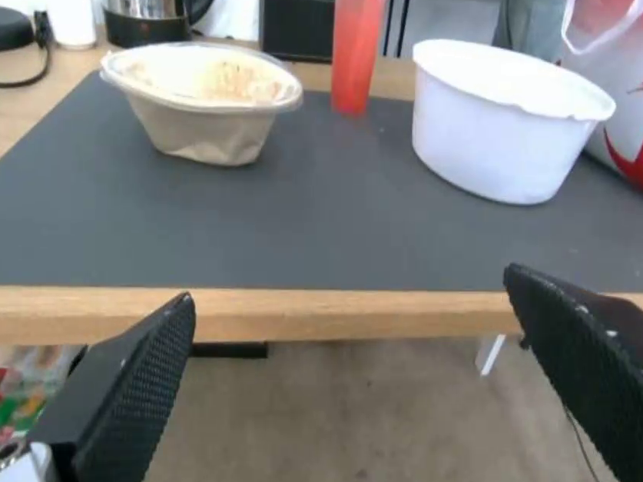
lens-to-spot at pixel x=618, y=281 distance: 360mm.
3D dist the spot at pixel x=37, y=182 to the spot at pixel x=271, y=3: 486mm.
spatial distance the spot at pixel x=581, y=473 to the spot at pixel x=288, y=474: 909mm.
